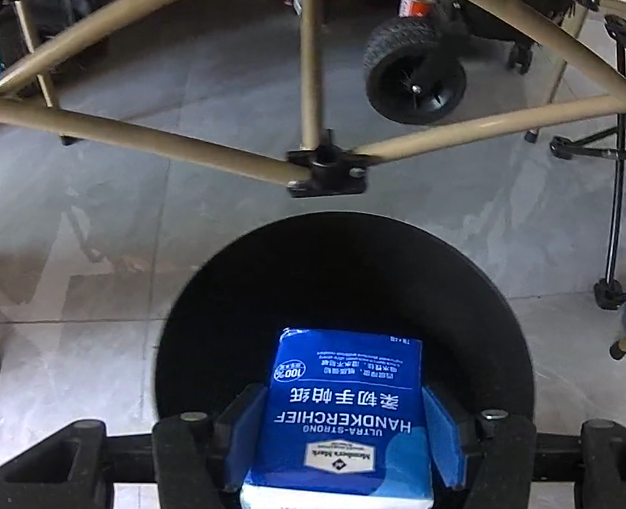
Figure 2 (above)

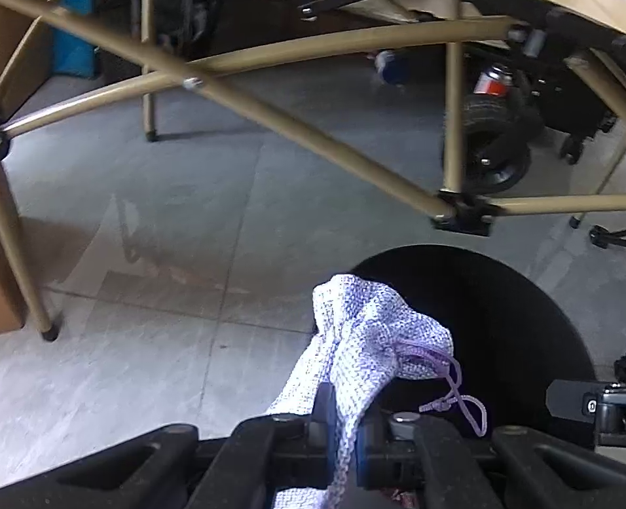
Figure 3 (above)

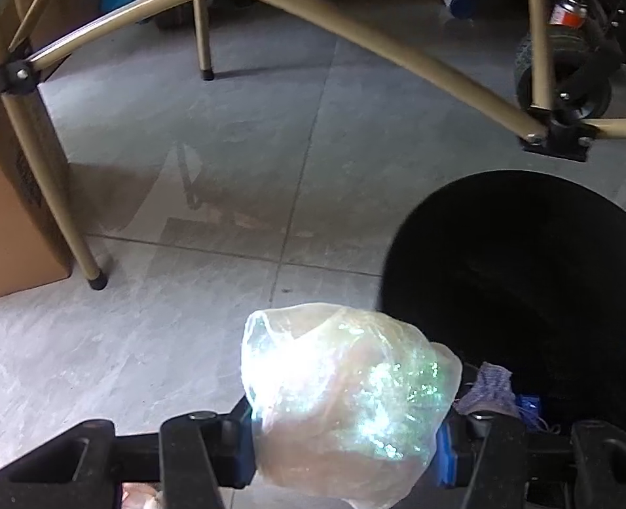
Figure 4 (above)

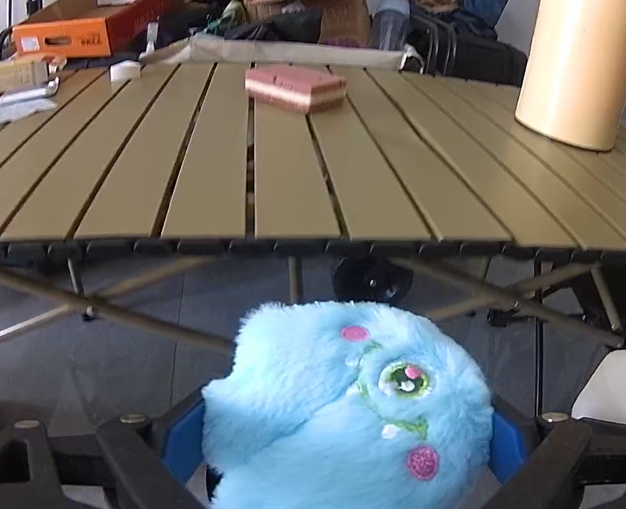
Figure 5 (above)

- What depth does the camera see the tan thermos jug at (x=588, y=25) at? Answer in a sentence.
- It's roughly 45.5 centimetres from the lens.
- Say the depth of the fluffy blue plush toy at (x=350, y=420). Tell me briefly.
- 11.2 centimetres from the camera.
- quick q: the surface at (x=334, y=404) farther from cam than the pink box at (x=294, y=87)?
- no
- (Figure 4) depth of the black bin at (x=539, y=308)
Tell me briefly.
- 38.9 centimetres or so.
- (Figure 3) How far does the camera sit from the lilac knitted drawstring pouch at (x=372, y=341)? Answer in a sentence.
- I'd say 15.7 centimetres.
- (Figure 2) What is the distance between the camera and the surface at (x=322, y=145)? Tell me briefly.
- Roughly 29.1 centimetres from the viewpoint.
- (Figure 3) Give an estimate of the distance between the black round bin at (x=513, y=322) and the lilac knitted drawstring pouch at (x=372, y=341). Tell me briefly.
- Roughly 27.1 centimetres in a straight line.
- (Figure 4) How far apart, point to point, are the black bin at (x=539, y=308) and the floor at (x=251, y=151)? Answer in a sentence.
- I get 45.7 centimetres.
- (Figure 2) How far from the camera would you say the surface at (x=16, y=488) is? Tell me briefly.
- Looks like 6.3 centimetres.
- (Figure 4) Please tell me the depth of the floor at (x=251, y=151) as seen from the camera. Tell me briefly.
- Looks like 69.0 centimetres.
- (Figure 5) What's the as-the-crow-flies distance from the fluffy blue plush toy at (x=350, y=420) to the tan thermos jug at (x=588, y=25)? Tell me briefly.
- About 55.3 centimetres apart.
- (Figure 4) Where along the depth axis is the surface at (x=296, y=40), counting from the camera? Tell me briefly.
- 86.9 centimetres, roughly.
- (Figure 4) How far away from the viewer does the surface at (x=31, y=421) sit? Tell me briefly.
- 45.5 centimetres from the camera.
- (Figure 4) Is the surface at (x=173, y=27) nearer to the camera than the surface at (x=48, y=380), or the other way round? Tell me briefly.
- The surface at (x=48, y=380), I think.
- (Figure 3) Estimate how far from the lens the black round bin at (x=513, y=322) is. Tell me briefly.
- Depth: 38.2 centimetres.
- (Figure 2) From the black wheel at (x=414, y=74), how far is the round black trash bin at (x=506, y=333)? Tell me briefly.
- Straight line: 54.7 centimetres.
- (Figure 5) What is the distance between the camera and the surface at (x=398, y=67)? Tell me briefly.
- About 81.0 centimetres from the camera.
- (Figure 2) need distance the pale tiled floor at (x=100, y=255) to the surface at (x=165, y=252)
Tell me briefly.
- Somewhere around 9.4 centimetres.
